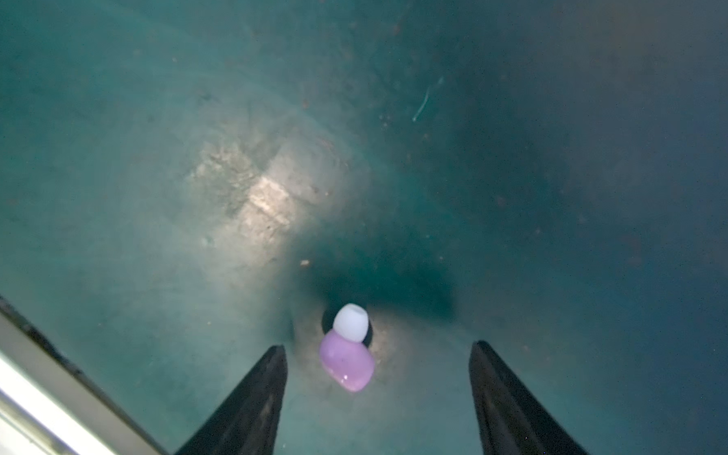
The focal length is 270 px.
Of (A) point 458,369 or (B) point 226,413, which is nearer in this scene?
(B) point 226,413

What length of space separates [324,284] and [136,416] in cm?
9.2

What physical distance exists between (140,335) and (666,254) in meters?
0.20

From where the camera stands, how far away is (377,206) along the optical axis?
0.316 feet

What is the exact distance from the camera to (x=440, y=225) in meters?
0.10

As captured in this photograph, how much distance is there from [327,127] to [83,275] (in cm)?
9.9

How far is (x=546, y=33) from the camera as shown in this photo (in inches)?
3.28

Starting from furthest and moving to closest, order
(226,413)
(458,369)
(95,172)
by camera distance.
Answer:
(458,369), (95,172), (226,413)

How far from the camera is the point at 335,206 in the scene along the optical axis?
96 millimetres

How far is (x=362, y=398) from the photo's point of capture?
11.8 cm

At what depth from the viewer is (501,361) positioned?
85 millimetres

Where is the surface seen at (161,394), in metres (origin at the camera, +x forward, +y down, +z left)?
(0.114, 0.061, 0.079)

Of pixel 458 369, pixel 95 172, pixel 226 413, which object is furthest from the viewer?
pixel 458 369

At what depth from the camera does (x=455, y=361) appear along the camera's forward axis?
0.12m

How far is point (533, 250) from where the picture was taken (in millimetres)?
103

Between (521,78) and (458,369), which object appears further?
(458,369)

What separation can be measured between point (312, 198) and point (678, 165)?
0.439 ft

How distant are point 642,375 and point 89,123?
22.9 centimetres

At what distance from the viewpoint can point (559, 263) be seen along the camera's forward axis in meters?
0.10

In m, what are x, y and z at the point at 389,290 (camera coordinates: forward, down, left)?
(0.105, 0.022, -0.010)

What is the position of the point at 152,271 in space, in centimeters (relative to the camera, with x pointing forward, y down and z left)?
(10.0, 1.4, 7.5)

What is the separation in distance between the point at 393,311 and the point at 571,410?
9.3cm

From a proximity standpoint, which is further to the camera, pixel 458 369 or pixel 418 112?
pixel 458 369
